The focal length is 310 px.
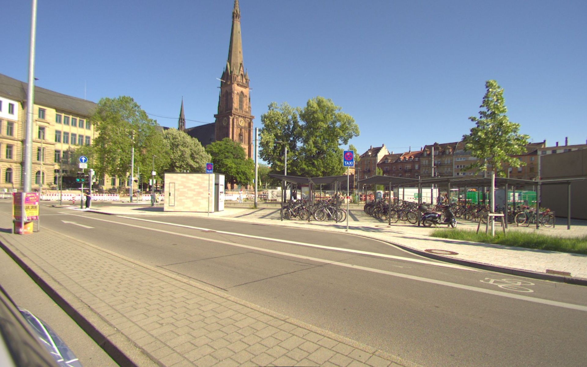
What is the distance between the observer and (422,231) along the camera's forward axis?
46.0ft

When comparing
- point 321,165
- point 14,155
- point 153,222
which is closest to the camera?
point 153,222

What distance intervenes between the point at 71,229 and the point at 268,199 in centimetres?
3665

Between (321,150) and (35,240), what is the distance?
175 feet

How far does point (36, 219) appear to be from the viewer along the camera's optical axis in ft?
32.0

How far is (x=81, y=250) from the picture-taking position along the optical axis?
6.90 metres

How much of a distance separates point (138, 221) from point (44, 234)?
6.87 metres

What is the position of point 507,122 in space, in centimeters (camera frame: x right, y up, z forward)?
(768, 206, 1073)

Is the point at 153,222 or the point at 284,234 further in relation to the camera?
the point at 153,222

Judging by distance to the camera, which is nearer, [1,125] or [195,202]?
[195,202]

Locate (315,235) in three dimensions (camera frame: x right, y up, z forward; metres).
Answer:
(0.98, -1.89, 11.24)

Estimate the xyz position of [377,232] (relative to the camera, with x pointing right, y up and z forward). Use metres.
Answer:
(3.71, -2.02, 12.76)

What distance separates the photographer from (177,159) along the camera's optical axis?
70.0 meters

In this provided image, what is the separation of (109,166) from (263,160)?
2981cm

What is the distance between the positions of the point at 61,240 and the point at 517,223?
68.9 ft

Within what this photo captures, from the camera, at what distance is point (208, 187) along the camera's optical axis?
22104 millimetres

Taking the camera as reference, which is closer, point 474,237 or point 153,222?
point 474,237

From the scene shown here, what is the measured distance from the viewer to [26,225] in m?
9.45

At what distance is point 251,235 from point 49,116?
252 ft

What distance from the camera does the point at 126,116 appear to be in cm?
6285

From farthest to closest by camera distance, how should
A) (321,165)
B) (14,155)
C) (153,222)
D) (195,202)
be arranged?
(14,155) → (321,165) → (195,202) → (153,222)

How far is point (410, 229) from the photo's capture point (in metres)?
14.7

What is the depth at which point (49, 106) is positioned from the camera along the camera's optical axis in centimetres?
6595
